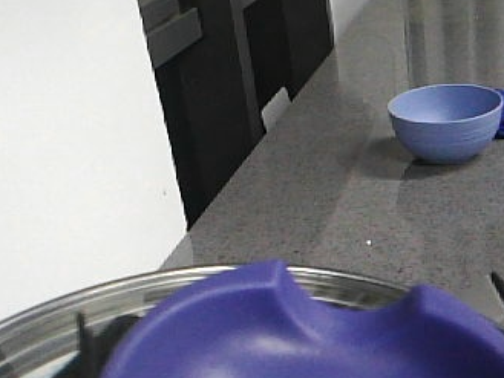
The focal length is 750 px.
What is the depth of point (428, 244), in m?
0.773
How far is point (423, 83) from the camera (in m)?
1.271
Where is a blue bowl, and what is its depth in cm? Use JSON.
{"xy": [446, 123], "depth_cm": 88.4}
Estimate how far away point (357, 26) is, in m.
1.729
